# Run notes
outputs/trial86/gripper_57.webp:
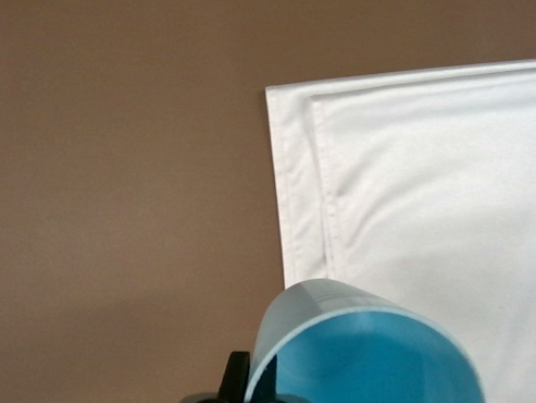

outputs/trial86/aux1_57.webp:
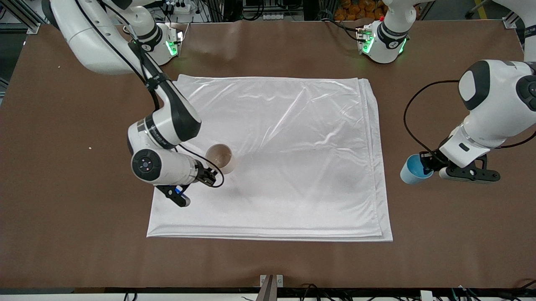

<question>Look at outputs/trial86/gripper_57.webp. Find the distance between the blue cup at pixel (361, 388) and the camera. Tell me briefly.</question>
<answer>Roughly 0.20 m from the viewpoint.</answer>
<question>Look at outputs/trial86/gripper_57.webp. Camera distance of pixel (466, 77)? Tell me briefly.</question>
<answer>About 0.43 m from the camera.</answer>
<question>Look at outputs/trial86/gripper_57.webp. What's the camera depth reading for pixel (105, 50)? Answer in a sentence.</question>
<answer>That's 0.43 m.</answer>
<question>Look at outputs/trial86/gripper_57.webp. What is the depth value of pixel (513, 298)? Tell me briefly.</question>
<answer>Roughly 0.41 m from the viewpoint.</answer>
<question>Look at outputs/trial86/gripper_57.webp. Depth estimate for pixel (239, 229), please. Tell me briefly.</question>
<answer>Roughly 0.42 m from the viewpoint.</answer>
